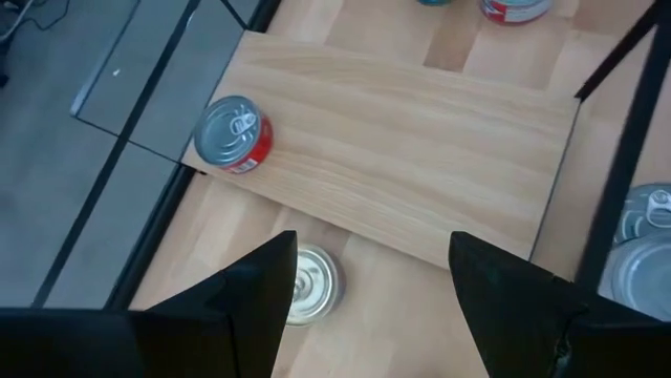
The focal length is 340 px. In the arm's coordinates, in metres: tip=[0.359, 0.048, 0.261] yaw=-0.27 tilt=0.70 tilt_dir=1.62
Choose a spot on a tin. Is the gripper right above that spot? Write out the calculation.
Tin: pixel (234, 129)
Where the gripper would land: (414, 285)
Error right in the picture ≈ -0.181 m
Error up in the picture ≈ 0.167 m
Picture right, in the arm's axes = (cos(yaw), sin(yaw)) = (cos(-0.27), sin(-0.27)) = (0.964, -0.267)
Picture up, in the arm's axes = (-sin(yaw), cos(yaw)) = (0.267, 0.964)
Move = error right × picture right + error up × picture up = -0.181 × (0.964, -0.267) + 0.167 × (0.267, 0.964) = (-0.130, 0.209) m
Goal = tip + move = (0.359, 0.048) + (-0.130, 0.209) = (0.229, 0.257) m
Distance to move = √((-0.130)² + 0.209²) = 0.246 m
Lined up (within 0.02 m)? 0.246 ≥ 0.02, so no
